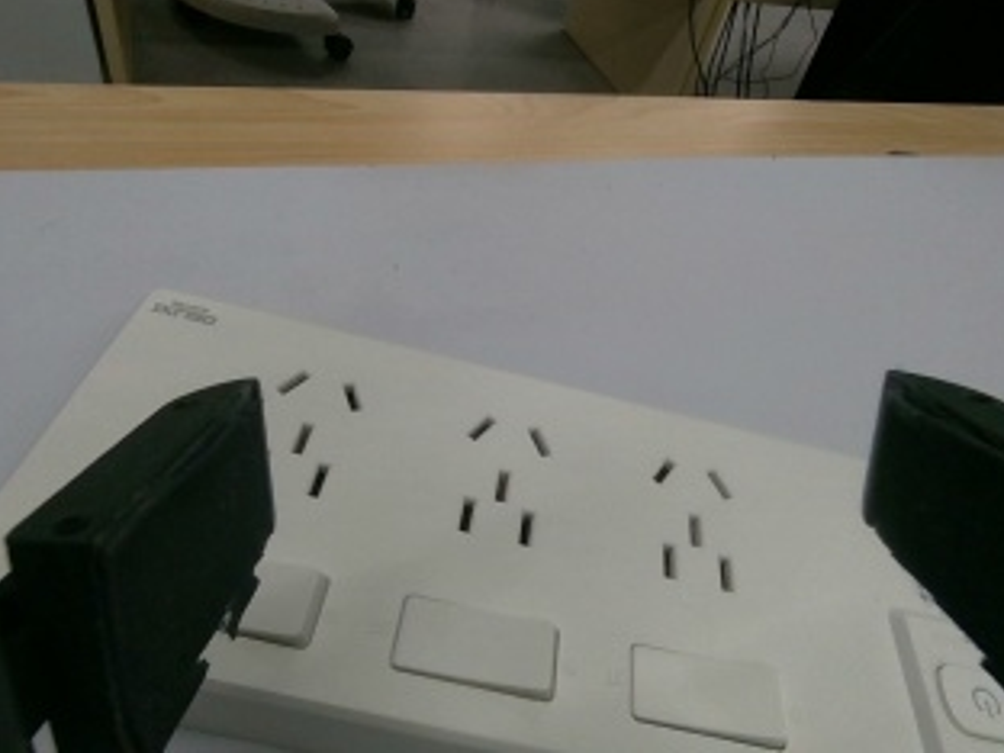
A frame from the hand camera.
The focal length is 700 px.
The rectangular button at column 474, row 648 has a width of 1.2 cm.
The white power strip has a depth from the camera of 14.2 cm.
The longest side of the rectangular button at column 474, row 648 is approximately 2.9 cm.
